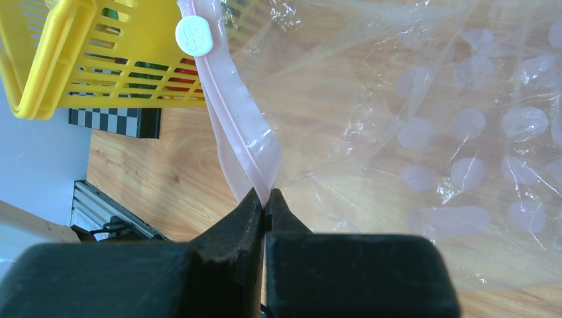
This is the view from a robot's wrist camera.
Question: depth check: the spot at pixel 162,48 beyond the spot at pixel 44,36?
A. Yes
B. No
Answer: A

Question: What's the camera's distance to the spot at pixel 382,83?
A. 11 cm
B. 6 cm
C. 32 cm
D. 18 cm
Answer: C

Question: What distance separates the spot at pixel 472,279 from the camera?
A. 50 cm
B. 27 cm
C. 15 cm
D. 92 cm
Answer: B

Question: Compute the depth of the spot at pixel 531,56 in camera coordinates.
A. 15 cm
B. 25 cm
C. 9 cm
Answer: B

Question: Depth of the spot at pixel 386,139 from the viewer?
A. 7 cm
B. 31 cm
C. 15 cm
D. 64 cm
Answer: B

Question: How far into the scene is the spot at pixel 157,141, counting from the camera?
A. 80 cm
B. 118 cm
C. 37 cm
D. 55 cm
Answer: D

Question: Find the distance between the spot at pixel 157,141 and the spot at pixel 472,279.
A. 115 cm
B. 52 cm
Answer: B

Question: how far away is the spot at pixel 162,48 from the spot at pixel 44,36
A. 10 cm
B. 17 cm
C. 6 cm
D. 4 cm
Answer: A

